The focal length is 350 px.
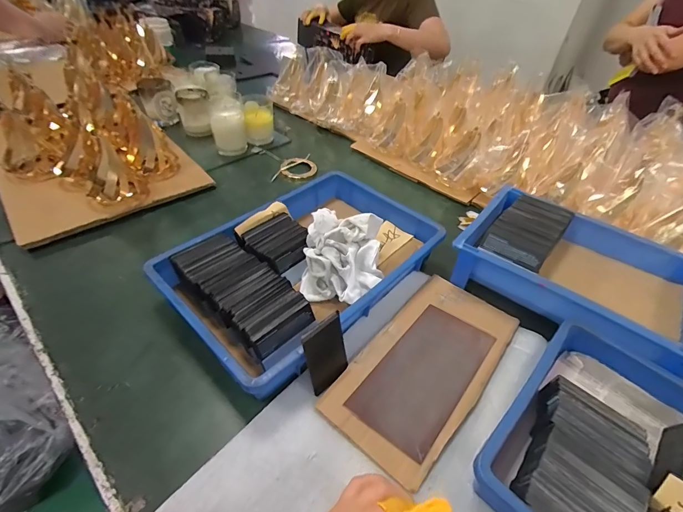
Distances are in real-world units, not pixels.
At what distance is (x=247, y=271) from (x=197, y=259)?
0.069 metres

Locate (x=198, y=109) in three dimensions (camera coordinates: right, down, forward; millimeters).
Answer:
(-311, -319, 760)

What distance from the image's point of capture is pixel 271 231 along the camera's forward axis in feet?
1.723

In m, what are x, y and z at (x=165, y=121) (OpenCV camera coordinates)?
(-0.404, -0.310, 0.801)

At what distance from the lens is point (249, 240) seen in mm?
509

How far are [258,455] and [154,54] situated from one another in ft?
3.473

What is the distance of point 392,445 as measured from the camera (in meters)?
0.363

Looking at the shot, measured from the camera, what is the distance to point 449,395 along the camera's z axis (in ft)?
1.334

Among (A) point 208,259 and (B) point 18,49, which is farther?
(B) point 18,49

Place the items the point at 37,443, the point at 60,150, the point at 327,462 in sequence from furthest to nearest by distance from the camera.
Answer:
the point at 37,443
the point at 60,150
the point at 327,462

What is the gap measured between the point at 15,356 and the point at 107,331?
78.6 cm

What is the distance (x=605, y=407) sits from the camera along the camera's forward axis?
35.9 cm

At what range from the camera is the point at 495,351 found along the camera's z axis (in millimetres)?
455

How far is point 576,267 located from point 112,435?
2.104 feet

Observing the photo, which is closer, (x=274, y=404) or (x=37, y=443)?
(x=274, y=404)

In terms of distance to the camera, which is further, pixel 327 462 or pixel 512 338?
pixel 512 338

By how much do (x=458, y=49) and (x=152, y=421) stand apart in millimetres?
1569

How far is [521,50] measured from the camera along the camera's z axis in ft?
4.296

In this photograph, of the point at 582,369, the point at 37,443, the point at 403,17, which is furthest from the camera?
the point at 403,17

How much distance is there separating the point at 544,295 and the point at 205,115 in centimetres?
74.1

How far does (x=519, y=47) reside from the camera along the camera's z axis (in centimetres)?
130.8

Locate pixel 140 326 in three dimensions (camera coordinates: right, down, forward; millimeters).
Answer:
(-253, 88, 440)

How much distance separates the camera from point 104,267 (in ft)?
1.676
